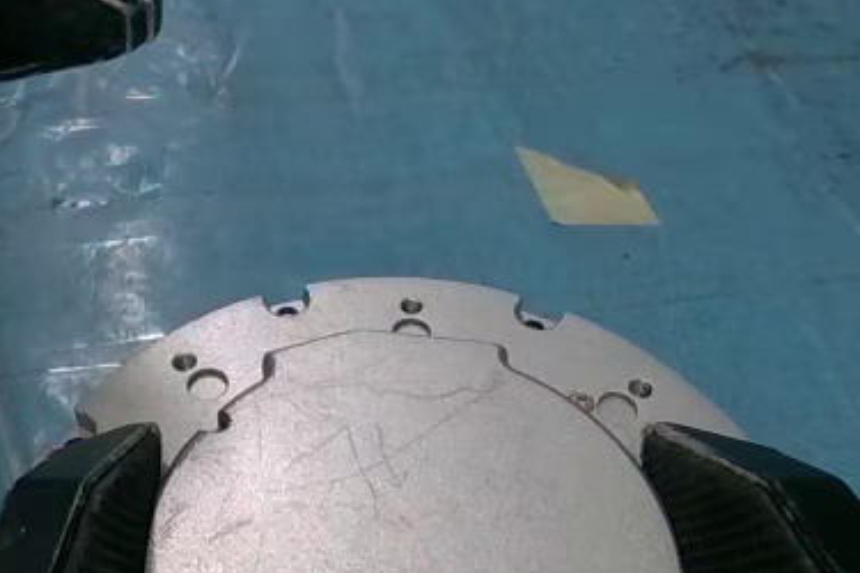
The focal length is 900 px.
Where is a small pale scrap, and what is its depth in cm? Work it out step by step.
Pixel: (576, 195)
Edges: (532, 182), (657, 221)
Span in pixels = sqrt((657 - 532)**2 + (221 - 182)**2) = 131 px
Physical span ~ 2.9 cm
Depth = focal length * physical span / span in pixels = 900 * 2.9 / 131 = 19.9 cm
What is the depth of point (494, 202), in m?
0.20
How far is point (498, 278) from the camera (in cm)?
18.3
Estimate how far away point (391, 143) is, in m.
0.21
